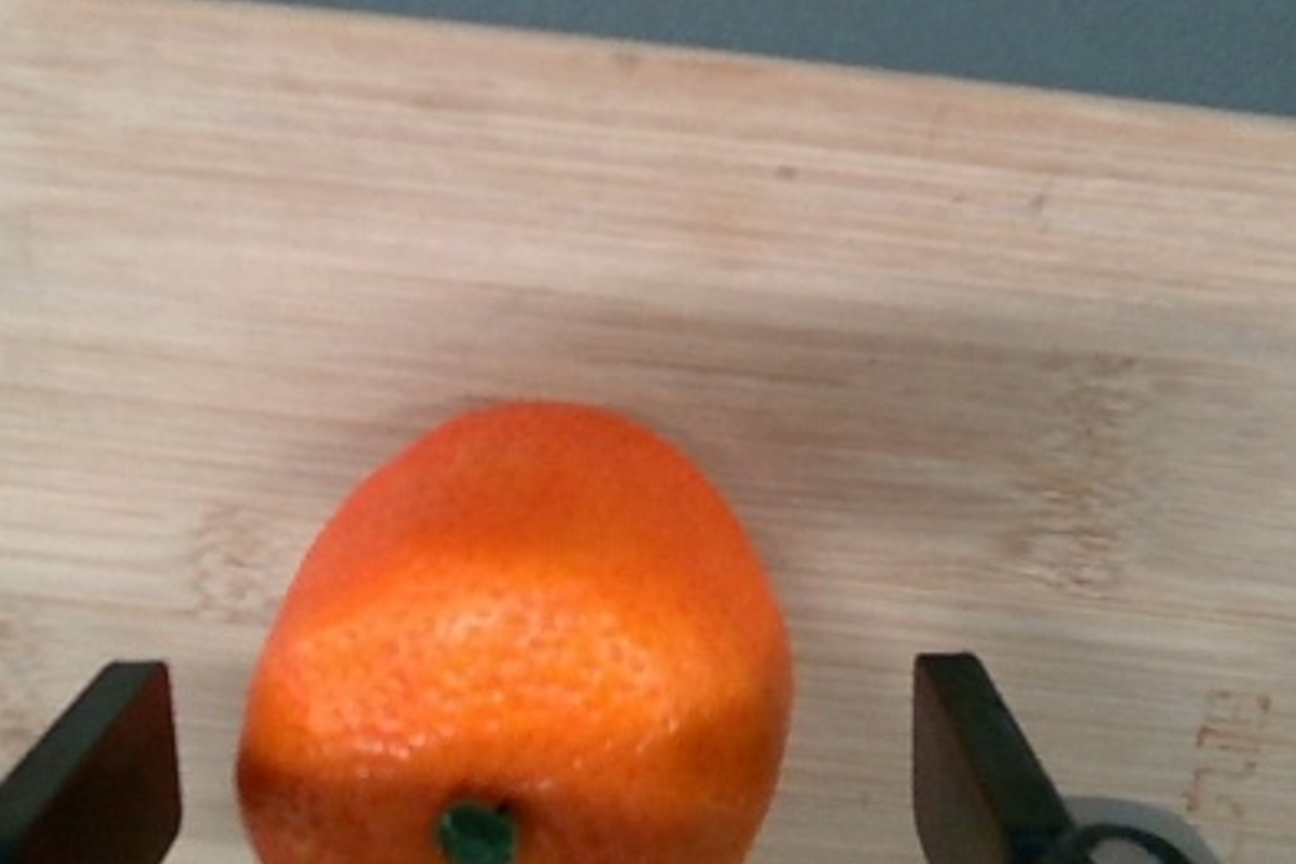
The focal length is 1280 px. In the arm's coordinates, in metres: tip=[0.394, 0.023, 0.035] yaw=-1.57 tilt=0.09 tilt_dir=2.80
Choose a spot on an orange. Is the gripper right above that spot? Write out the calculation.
Orange: at (512, 740)
Where the gripper would land: (549, 741)
Gap right in the picture ≈ 0.000 m
Gap up in the picture ≈ 0.018 m
Picture right, in the arm's axes = (cos(yaw), sin(yaw)) = (cos(-1.57), sin(-1.57)) = (0.001, -1.000)
Picture up, in the arm's axes = (-sin(yaw), cos(yaw)) = (1.000, 0.001)
Move = gap right * picture right + gap up * picture up = 0.000 * (0.001, -1.000) + 0.018 * (1.000, 0.001) = (0.018, 0.000) m
Goal = tip + move = (0.394, 0.023) + (0.018, 0.000) = (0.412, 0.023) m
Distance to move = sqrt(0.018^2 + 0.000^2) = 0.018 m
Lined up (within 0.02 m)? 0.018 < 0.02, so yes
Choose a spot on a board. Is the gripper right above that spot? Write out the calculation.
Board: at (1, 308)
Where the gripper would land: (549, 741)
Gap right in the picture ≈ -0.080 m
Gap up in the picture ≈ 0.052 m
Picture right, in the arm's axes = (cos(yaw), sin(yaw)) = (cos(-1.57), sin(-1.57)) = (0.001, -1.000)
Picture up, in the arm's axes = (-sin(yaw), cos(yaw)) = (1.000, 0.001)
Move = gap right * picture right + gap up * picture up = -0.080 * (0.001, -1.000) + 0.052 * (1.000, 0.001) = (0.052, 0.080) m
Goal = tip + move = (0.394, 0.023) + (0.052, 0.080) = (0.446, 0.103) m
Distance to move = sqrt(0.052^2 + 0.080^2) = 0.095 m
Lined up (within 0.02 m)? 0.095 >= 0.02, so no
